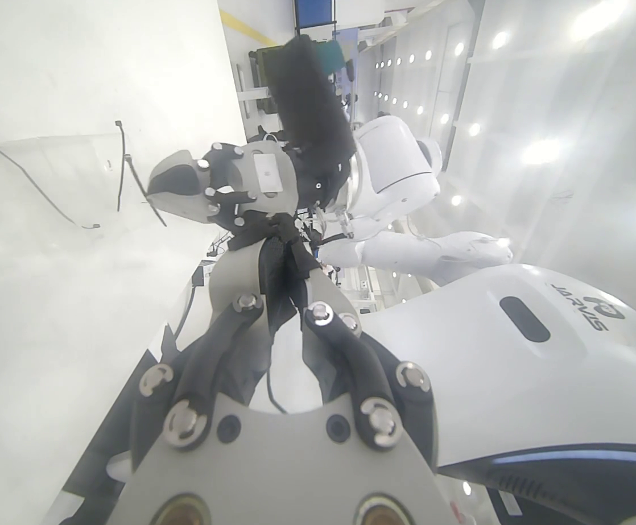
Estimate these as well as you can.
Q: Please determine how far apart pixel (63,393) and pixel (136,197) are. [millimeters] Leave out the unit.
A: 219
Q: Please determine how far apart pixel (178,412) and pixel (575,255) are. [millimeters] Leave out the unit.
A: 5052
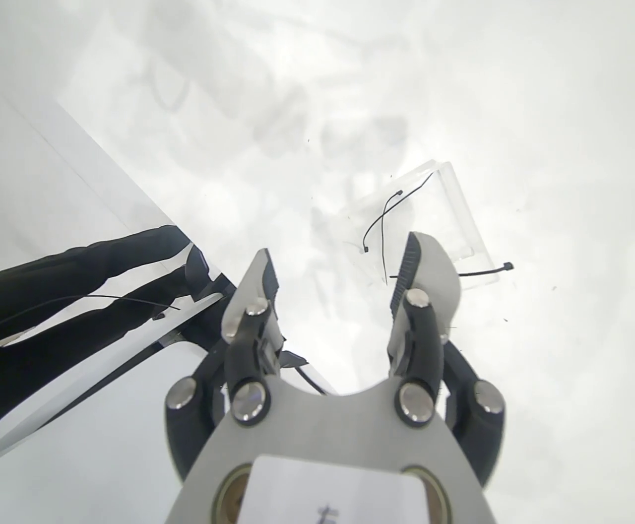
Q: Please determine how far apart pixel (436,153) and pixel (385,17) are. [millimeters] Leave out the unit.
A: 99
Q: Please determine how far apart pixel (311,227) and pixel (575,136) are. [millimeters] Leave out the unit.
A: 209
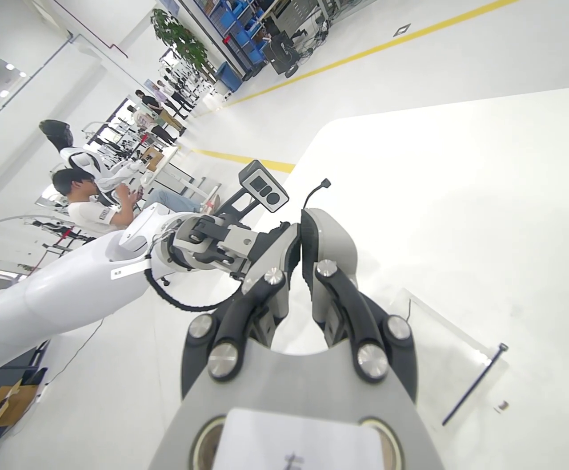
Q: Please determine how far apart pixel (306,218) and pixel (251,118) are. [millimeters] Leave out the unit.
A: 3722
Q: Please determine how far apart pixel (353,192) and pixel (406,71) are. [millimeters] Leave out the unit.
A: 1839
